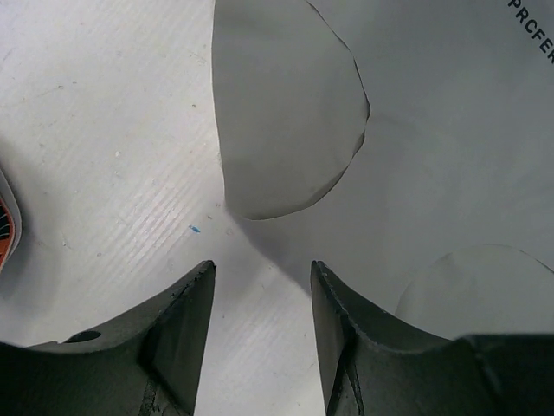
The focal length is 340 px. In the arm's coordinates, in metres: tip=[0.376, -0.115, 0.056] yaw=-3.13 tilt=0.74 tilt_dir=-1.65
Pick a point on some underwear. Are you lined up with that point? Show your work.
Underwear: at (415, 165)
Spot straight below the gripper: (260, 244)
Error right in the picture ~ 0.092 m
Error up in the picture ~ 0.047 m
Picture right, in the arm's axes = (cos(yaw), sin(yaw)) = (cos(-3.13), sin(-3.13)) = (-1.000, -0.012)
Picture up, in the arm's axes = (-sin(yaw), cos(yaw)) = (0.012, -1.000)
Move = error right * picture right + error up * picture up = 0.092 * (-1.000, -0.012) + 0.047 * (0.012, -1.000) = (-0.091, -0.048) m
New position = tip + move = (0.376, -0.115) + (-0.091, -0.048) = (0.285, -0.163) m
Length of the move = sqrt((-0.091)**2 + (-0.048)**2) = 0.103 m
Lined up (within 0.02 m)? 0.103 >= 0.02, so no
